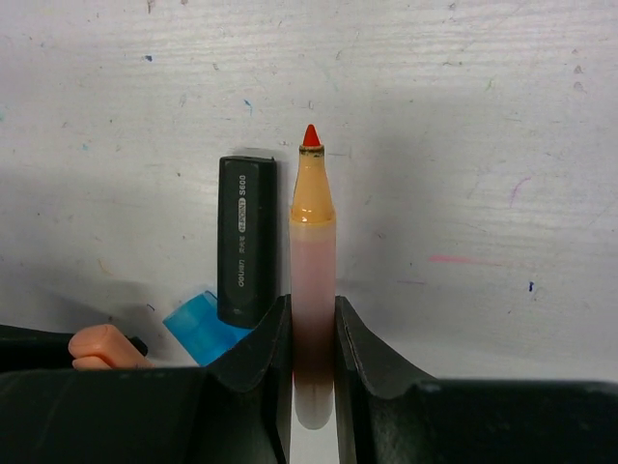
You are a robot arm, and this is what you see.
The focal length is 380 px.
Can you tell how far the spot at (274,39) is from the camera?
a) 1cm b) 6cm c) 3cm d) 14cm
d
Check which of the spot at (189,266) and the spot at (250,19) is farther from the camera.
a) the spot at (250,19) b) the spot at (189,266)
b
What's the as-the-crow-flies distance from the spot at (197,170) to the spot at (274,39)?
a) 3cm b) 6cm c) 4cm
b
